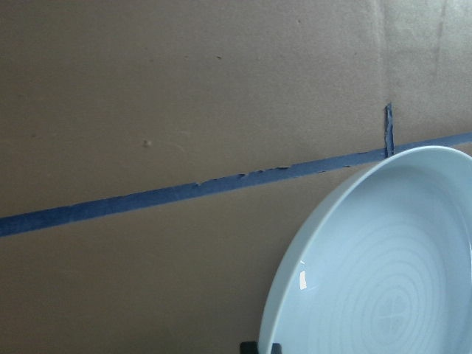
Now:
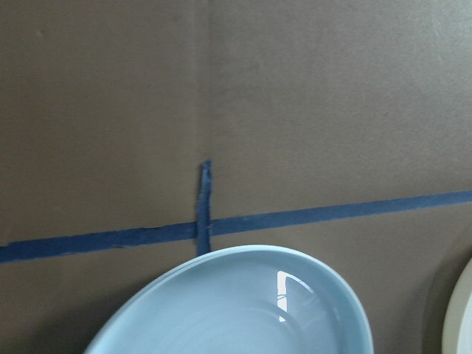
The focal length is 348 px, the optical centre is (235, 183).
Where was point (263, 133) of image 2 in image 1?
[417, 82]
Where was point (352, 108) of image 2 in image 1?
out of view
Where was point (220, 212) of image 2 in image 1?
[399, 140]
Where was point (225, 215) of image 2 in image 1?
[400, 142]
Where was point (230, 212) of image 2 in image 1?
[403, 139]
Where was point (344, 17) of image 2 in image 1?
out of view
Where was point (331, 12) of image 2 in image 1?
out of view
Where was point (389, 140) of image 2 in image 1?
out of view
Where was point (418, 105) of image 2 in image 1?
out of view
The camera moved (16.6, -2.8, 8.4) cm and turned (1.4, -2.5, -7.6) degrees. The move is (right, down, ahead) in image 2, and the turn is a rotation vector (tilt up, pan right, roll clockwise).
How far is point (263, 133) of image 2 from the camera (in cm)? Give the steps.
Same point in image 1: (417, 82)
Lens distortion: small
Without the rotation = (417, 82) rotated by (-1.4, 2.5, 7.6) degrees = (447, 115)
Parallax in x = 447 - 263 = 184 px
Pixels from centre = 447 - 235 = 212 px
Depth = (focal length * move right - pixels from centre * move ahead) / parallax = (348 * 16.6 - 212 * 8.4) / 184 = (5776.8 - 1780.8) / 184 = 3996 / 184 = 21.7 cm
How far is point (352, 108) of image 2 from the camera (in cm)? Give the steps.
Same point in image 1: out of view, so can't triangulate
Estimated depth ≈ 24.1 cm
